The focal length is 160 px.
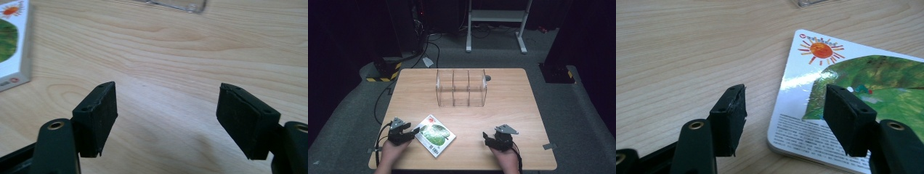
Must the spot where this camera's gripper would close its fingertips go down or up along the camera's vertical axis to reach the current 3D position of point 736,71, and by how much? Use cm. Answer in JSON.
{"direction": "up", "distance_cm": 2.2}

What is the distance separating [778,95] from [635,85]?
0.119 metres

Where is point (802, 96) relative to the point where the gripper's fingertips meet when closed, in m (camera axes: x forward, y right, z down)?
(0.015, 0.017, 0.000)

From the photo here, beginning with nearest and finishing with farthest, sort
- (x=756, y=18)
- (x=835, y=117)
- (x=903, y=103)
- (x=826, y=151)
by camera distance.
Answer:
(x=835, y=117) < (x=826, y=151) < (x=903, y=103) < (x=756, y=18)

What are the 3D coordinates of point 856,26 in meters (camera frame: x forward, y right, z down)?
(0.211, 0.116, -0.082)

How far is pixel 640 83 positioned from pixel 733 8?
5.35 inches

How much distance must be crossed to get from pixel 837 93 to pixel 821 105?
0.041 m

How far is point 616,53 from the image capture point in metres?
0.145

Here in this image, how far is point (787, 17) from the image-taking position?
205 millimetres

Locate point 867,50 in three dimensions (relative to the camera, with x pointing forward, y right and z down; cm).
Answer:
(16.4, 10.2, -3.9)

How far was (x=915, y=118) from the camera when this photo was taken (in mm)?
133

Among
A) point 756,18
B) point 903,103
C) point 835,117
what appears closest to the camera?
point 835,117

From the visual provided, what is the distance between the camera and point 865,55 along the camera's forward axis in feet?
0.522

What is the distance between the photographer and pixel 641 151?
0.341 ft

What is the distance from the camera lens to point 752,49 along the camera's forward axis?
0.166 m

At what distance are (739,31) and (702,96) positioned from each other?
89 millimetres

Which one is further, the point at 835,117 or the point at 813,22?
the point at 813,22

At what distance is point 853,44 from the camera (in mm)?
166

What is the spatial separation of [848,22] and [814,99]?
0.488ft

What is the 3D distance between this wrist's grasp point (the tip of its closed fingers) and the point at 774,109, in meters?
0.013

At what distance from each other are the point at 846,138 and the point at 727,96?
0.202 ft

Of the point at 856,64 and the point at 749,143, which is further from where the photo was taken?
the point at 856,64

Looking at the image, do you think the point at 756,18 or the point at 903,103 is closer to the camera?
the point at 903,103

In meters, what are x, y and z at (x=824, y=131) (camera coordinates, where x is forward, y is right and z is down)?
(0.116, 0.040, 0.033)

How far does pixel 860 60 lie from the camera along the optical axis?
0.508 ft

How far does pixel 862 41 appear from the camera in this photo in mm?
195

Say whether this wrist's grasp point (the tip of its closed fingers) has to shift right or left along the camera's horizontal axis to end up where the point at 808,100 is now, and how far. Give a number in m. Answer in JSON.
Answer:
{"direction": "right", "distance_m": 0.022}
